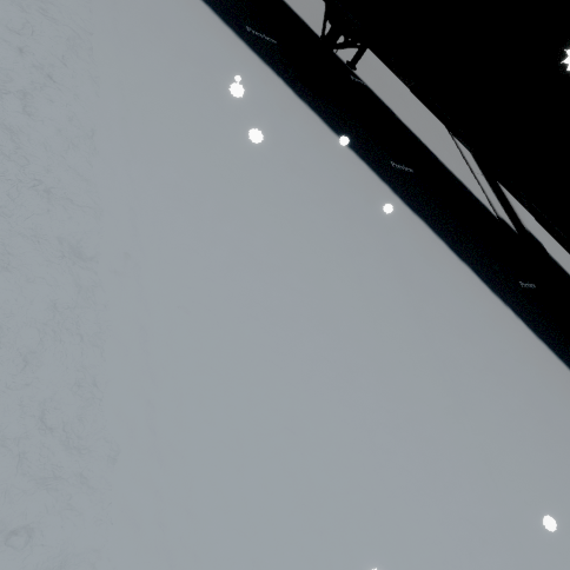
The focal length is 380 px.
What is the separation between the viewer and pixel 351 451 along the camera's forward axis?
367 centimetres

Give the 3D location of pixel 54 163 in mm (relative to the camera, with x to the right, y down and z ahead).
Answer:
(-2093, -1112, 3532)

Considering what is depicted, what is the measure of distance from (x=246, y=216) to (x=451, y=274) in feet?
12.5

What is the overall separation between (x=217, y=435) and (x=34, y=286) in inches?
71.9

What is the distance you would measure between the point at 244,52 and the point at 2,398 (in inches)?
247

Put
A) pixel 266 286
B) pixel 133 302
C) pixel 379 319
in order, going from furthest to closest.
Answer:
pixel 379 319
pixel 266 286
pixel 133 302

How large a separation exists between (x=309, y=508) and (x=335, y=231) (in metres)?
3.41

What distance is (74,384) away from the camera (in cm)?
276

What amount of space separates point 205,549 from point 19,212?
2969 millimetres

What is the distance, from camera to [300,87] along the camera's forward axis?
6.87 m

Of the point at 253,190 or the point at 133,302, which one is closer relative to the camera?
the point at 133,302

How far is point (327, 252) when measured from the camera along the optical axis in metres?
5.00

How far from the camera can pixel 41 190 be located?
3334mm

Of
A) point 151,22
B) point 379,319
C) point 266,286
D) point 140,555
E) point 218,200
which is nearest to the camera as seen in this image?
point 140,555

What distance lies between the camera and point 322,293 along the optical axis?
4.55m

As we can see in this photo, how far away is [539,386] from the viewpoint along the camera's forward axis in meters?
6.00

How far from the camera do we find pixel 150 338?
10.7 ft

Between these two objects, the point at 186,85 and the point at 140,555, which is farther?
the point at 186,85

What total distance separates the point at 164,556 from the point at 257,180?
4048mm

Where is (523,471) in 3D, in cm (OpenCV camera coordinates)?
(313, 244, 479)

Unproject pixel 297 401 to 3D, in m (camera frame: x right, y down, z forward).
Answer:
(0.13, 1.13, 3.65)

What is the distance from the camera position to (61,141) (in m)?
3.69
